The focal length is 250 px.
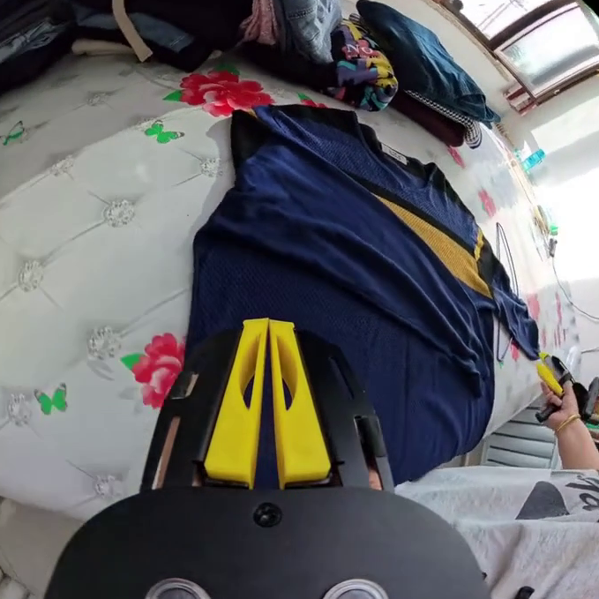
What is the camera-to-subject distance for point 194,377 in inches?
3.19

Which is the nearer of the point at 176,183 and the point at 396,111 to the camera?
the point at 176,183

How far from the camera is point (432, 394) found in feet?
1.085

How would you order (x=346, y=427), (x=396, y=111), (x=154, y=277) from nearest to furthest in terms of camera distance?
(x=346, y=427) → (x=154, y=277) → (x=396, y=111)

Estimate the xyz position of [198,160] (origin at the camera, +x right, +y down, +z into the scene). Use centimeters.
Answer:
(-12.0, -17.5, 26.5)

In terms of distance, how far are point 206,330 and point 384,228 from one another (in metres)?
0.283

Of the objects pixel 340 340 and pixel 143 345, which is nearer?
pixel 143 345

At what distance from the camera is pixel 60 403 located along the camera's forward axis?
0.149 meters

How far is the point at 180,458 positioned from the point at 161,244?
22.9 centimetres

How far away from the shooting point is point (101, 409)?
0.550 ft

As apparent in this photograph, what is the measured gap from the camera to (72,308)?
6.95 inches

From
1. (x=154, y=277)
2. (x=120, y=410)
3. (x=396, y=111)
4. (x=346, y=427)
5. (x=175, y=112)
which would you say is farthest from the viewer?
(x=396, y=111)

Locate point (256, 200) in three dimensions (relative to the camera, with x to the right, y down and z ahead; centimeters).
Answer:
(-4.6, -10.9, 25.9)

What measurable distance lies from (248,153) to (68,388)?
0.331m

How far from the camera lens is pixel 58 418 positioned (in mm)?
144

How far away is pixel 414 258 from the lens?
1.196 feet

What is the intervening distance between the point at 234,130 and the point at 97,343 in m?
0.308

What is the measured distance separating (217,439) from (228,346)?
42mm

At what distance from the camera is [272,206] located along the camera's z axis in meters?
0.269

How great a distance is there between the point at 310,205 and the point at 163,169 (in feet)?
0.609

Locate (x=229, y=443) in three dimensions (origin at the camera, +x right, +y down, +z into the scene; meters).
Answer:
(-0.020, 0.042, 0.062)

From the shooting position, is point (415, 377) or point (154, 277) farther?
point (415, 377)

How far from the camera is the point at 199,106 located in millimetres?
286
